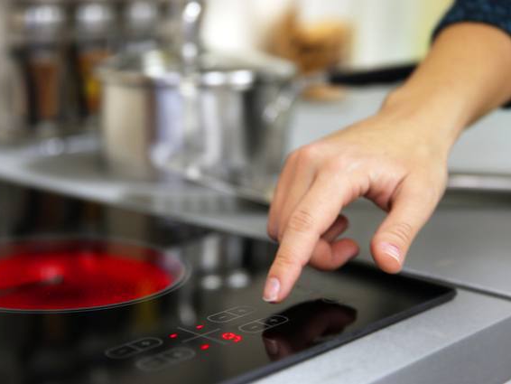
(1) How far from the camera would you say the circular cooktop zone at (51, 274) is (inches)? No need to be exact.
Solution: about 39 in
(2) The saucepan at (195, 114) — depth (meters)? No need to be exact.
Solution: about 1.26 m
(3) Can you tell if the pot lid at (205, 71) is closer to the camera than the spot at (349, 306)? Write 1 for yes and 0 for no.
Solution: 0
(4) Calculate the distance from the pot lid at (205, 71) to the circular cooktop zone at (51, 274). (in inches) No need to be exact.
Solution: about 13 in
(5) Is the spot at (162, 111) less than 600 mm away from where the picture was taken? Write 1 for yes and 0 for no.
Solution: 0
